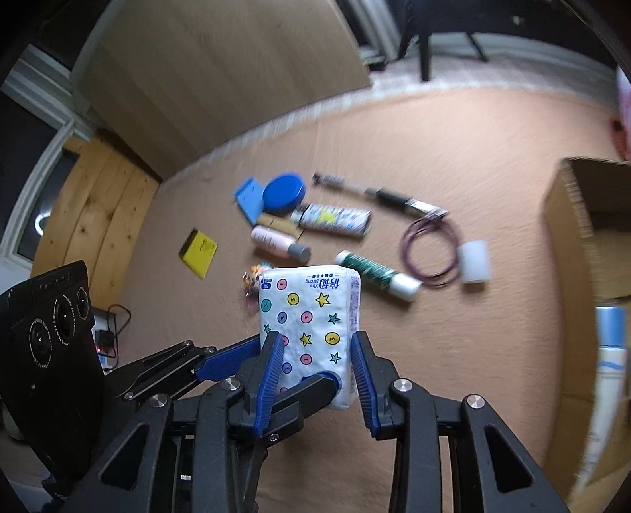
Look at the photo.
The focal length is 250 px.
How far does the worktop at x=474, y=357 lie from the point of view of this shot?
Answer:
~5.3 inches.
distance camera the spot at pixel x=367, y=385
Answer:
~3.0 inches.
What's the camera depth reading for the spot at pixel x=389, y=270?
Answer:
~7.1 inches.
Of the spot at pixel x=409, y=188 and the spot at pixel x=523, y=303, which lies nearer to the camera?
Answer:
The spot at pixel x=523, y=303.
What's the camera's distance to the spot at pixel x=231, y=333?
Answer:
~9.6 inches.
